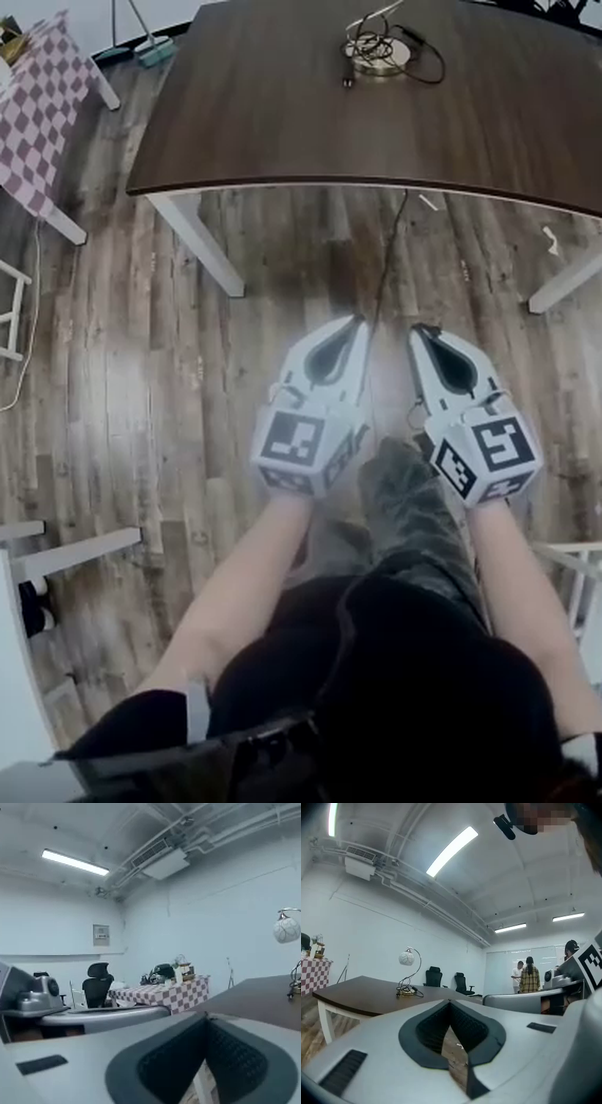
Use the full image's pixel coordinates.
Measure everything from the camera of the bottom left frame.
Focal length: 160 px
Query: Who's closer to the camera, the lamp at pixel (290,929) or the spot at pixel (257,849)?
Result: The lamp at pixel (290,929).
Query: I'd like the distance from the camera to the spot at pixel (249,970).
Result: 6.8ft.
Query: Can you tell how far the spot at pixel (206,811) is from the camera?
Result: 6.3ft.
Query: Can you tell how far the spot at pixel (184,994) is from the camera?
Result: 5.3ft.
